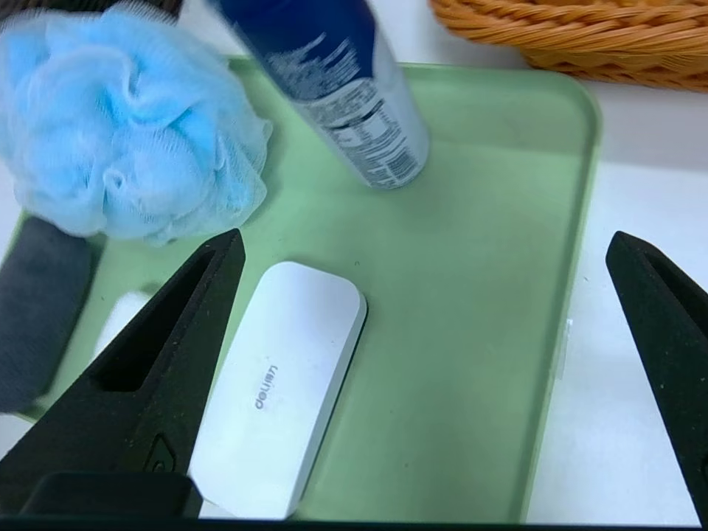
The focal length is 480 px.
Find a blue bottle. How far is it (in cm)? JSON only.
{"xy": [314, 41], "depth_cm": 15.8}
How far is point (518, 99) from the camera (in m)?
0.28
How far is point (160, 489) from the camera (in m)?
0.06
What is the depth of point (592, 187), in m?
0.26
